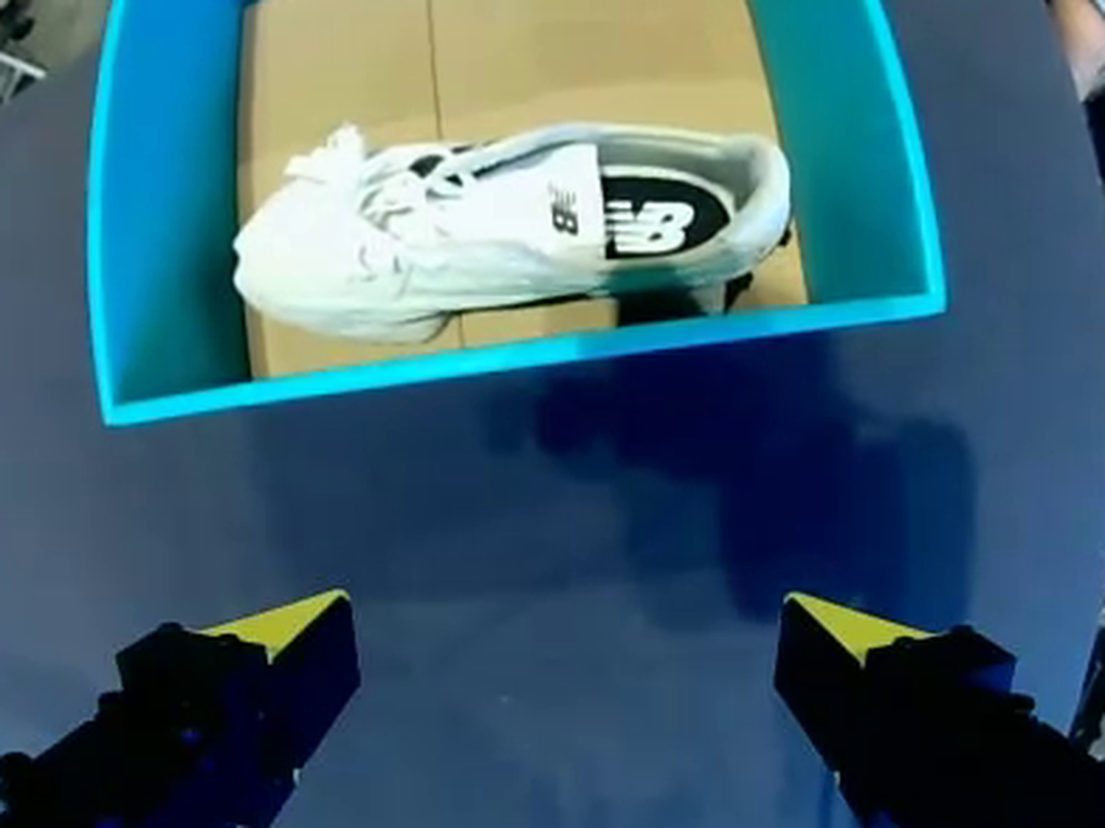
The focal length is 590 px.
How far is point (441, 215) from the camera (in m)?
0.25
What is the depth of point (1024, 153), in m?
0.33
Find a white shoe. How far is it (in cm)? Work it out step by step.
Position in the image: (503, 232)
Edges: (511, 136), (511, 308)
Size in pixels = 308 − 136 = 172 px
Real size ≈ 7.6 cm
Distance = focal length × real size ÷ size in pixels = 590 × 7.6 ÷ 172 = 26.1 cm
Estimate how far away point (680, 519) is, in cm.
35.4
